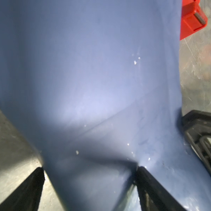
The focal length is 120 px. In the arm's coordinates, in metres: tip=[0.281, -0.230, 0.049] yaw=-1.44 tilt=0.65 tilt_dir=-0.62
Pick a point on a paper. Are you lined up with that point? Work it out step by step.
Paper: pixel (84, 82)
Where the gripper would land, going straight down: (89, 174)
Error right in the image ≈ -0.022 m
Error up in the image ≈ 0.060 m
Image right, in the arm's axes = (cos(yaw), sin(yaw)) = (cos(-1.44), sin(-1.44)) = (0.130, -0.991)
Image up, in the arm's axes = (-sin(yaw), cos(yaw)) = (0.991, 0.130)
Move = error right × image right + error up × image up = -0.022 × (0.130, -0.991) + 0.060 × (0.991, 0.130) = (0.057, 0.030) m
New position = tip + move = (0.281, -0.230) + (0.057, 0.030) = (0.338, -0.200) m
Length of the move = √(0.057² + 0.030²) = 0.064 m
Lined up (within 0.02 m)? 0.064 ≥ 0.02, so no
